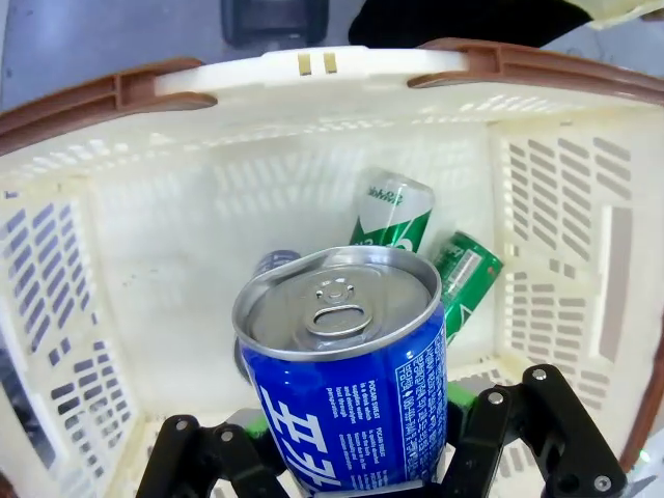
What distance is there between the spot at <277, 416> and the spot at <103, 159>? Give it in centimeters. Answer: 20.2
With the spot at <44, 143> as zero, what's the depth of the spot at <173, 286>? Give it in centimeters. Answer: 20.3
closer one? the spot at <122, 248> / the spot at <277, 416> Answer: spot at <277, 416>
So which is further, the spot at <393, 159> or the spot at <424, 326>? Answer: spot at <393, 159>
How far is the spot at <103, 159> from where the picture was taken? Give it in centimeters. Answer: 20.3
Please estimate how far the spot at <424, 326> lies from the spot at <44, 143>. Give it in centimeters. Answer: 13.0
